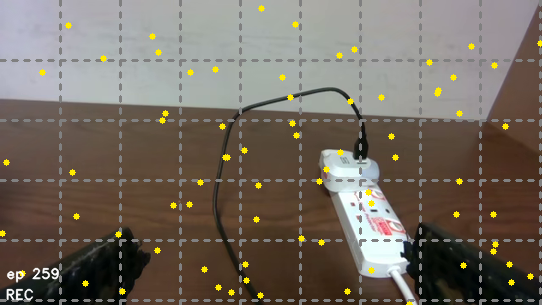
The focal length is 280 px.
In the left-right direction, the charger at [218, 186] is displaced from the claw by 7 cm left.
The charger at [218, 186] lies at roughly 36 cm from the camera.
